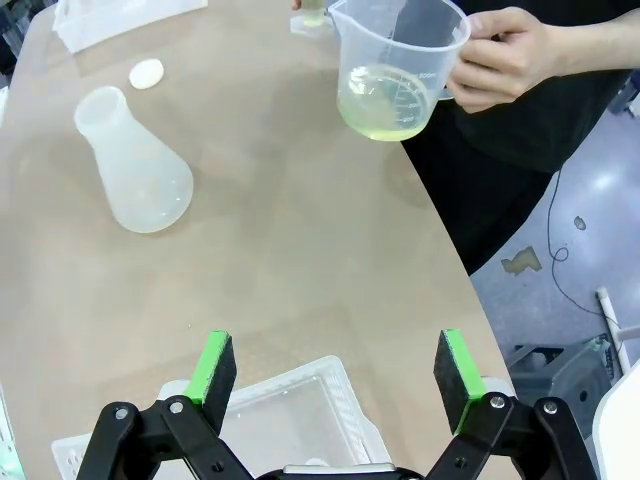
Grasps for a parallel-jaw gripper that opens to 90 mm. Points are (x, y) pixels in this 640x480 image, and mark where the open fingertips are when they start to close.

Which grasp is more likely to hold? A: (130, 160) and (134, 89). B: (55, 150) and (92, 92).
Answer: A

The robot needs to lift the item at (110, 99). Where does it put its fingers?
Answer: [[72, 158], [153, 105]]

